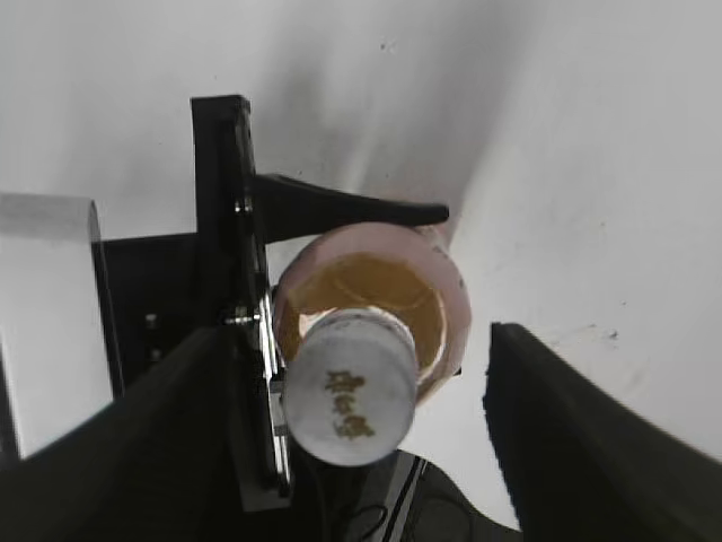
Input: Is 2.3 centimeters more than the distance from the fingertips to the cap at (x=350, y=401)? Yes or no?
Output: Yes.
